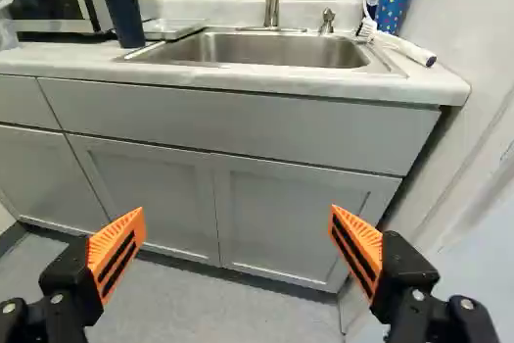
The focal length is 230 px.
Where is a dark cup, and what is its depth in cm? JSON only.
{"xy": [123, 10], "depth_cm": 59.9}
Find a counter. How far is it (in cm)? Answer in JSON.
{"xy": [50, 61], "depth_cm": 56.8}
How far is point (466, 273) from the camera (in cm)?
46.2
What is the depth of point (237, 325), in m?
0.84
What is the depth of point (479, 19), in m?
0.39
